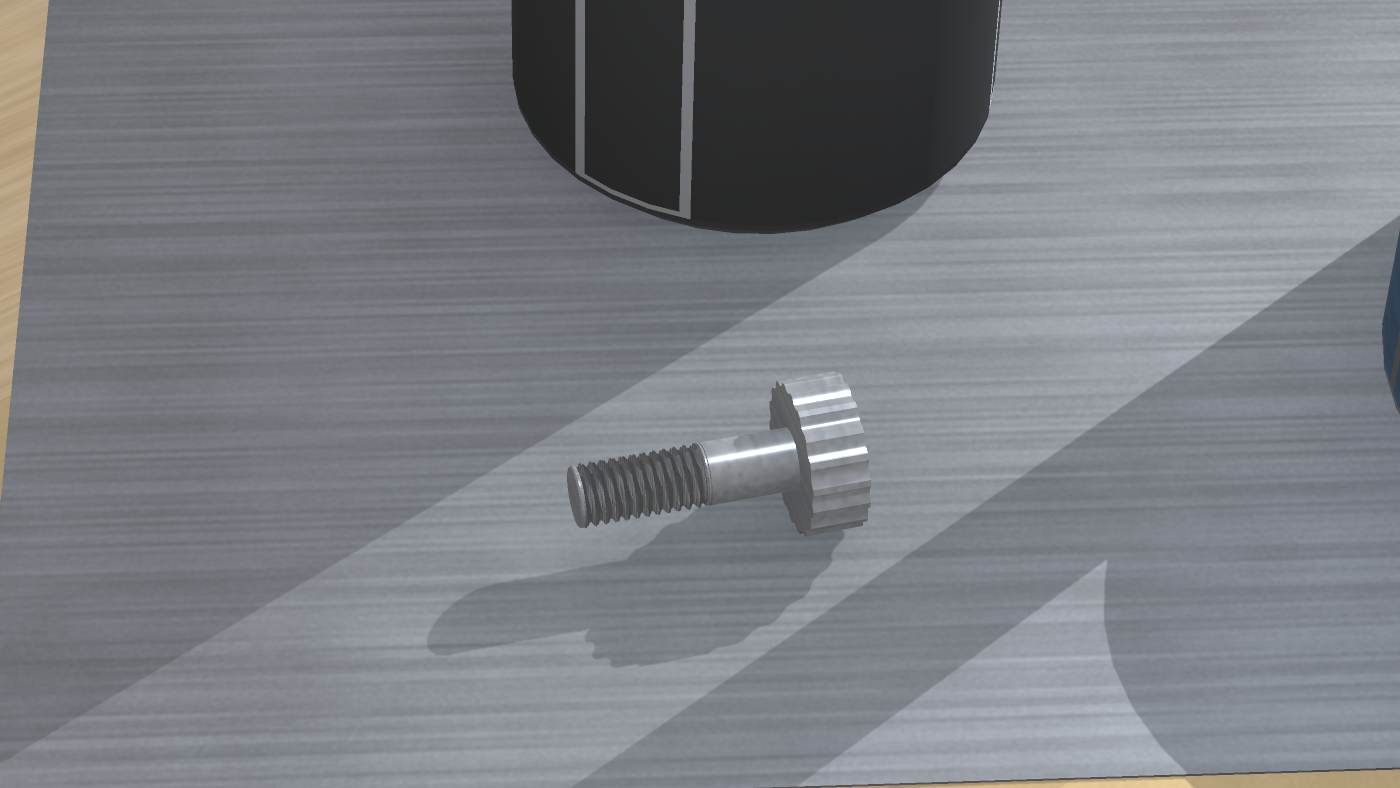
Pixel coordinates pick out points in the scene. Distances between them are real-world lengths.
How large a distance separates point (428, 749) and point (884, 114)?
0.11 metres

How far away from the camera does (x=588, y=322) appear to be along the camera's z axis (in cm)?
51.6

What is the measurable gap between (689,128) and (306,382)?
0.194 ft

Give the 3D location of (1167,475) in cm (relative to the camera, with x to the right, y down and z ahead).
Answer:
(5.8, 1.0, 49.7)

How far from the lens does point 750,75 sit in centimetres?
50.5

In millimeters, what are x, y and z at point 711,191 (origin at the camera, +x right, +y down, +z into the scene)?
(2, -26, 519)

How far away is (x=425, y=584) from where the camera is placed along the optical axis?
481 mm

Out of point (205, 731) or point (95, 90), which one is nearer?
point (205, 731)

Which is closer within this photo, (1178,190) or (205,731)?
(205,731)

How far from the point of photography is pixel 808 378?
1.583 feet

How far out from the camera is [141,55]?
1.816 ft

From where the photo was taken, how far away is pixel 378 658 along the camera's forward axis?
0.47 m

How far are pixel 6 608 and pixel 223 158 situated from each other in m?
0.09

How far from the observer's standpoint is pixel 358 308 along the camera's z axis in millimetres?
517

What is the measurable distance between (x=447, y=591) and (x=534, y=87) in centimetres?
8.2

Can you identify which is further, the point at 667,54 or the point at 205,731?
the point at 667,54

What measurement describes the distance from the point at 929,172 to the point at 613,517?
7.8 cm

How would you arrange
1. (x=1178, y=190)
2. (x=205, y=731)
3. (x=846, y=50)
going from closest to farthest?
1. (x=205, y=731)
2. (x=846, y=50)
3. (x=1178, y=190)

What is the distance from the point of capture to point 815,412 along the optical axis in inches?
18.77

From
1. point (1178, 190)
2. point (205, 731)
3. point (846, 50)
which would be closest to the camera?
point (205, 731)

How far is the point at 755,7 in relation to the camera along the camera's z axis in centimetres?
49.8

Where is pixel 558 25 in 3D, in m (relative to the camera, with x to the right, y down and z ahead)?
(-0.018, -0.048, 0.516)

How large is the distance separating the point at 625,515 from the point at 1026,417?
0.188 feet
